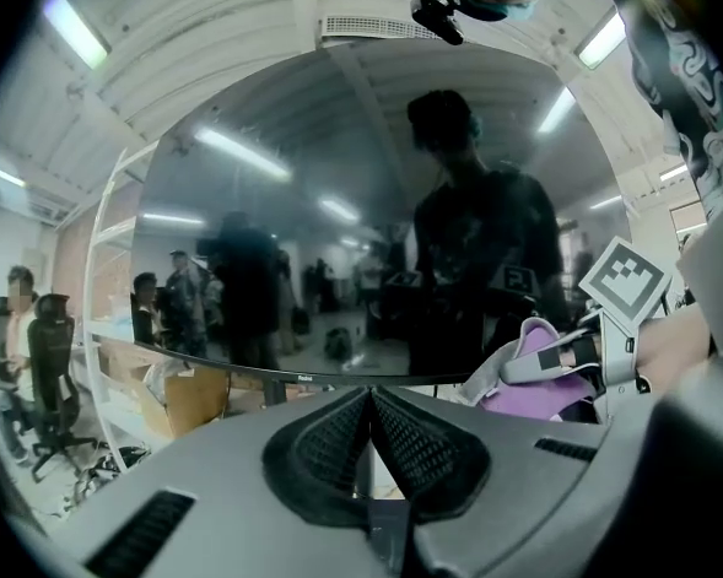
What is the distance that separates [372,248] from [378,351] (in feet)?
0.48

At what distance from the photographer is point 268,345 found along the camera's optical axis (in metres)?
0.27

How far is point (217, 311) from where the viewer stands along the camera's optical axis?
0.29 m

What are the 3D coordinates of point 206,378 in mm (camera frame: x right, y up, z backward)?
(-720, -407, -665)

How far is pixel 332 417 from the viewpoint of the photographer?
2.90 inches

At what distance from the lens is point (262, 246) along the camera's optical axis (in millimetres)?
275

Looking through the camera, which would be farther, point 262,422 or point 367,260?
point 367,260

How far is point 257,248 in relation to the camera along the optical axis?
276 mm

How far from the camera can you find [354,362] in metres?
0.25

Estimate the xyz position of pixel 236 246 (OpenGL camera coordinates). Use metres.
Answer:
(-0.215, 0.075, -0.283)

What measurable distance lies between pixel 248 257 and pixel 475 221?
355 millimetres

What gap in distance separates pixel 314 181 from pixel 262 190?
97 mm

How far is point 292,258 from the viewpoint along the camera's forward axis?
267 millimetres

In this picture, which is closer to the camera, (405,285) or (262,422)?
(262,422)

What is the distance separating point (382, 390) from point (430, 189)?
26.6cm

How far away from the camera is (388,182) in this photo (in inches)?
9.85

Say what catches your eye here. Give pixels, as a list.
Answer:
- cloth [532,398]

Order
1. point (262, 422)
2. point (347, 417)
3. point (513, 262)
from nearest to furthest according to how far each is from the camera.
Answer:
point (262, 422), point (347, 417), point (513, 262)
